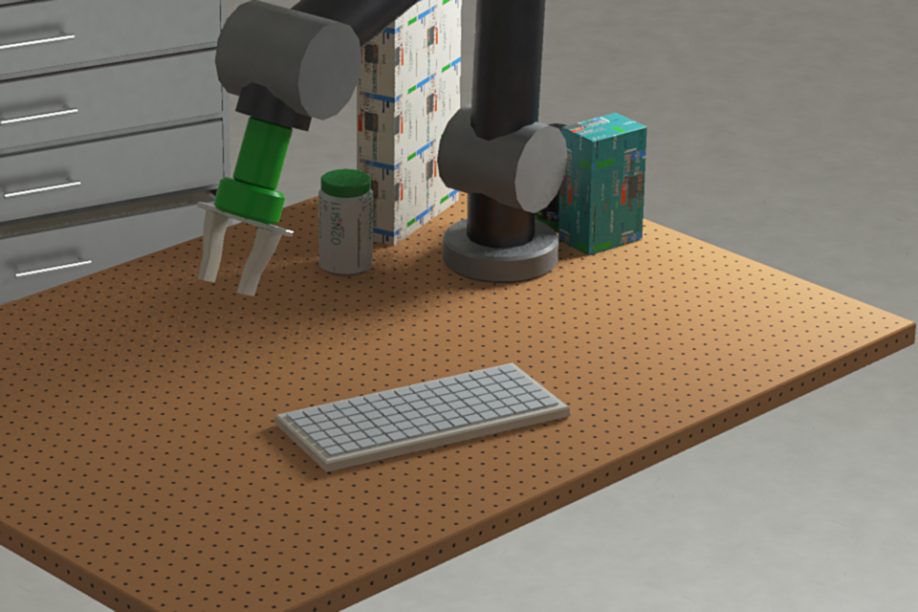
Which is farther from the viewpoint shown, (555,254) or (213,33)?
(213,33)

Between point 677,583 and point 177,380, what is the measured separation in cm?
169.5

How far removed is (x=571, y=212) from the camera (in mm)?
3853

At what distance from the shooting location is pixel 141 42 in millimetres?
5595

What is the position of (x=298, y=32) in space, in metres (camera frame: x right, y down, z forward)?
(-0.173, -0.294, 3.315)

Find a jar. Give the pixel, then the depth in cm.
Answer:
[345, 222], 374.2 cm

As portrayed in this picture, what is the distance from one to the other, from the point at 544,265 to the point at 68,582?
0.885m

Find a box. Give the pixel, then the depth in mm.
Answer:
[602,184], 3818 mm

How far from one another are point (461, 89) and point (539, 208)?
338.4 centimetres

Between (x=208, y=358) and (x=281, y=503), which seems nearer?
(x=281, y=503)

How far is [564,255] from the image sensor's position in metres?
3.845

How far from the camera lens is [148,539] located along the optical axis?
3.160 m

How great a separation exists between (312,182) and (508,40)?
2.938 meters

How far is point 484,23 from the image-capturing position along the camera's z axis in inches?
144.84

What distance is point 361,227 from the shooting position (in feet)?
12.311

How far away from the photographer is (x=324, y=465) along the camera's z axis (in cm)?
329.9

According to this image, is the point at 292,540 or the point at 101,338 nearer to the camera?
the point at 292,540

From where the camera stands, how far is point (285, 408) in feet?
11.290

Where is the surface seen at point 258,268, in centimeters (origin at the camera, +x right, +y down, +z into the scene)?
(-21.9, -4.1, 336.9)
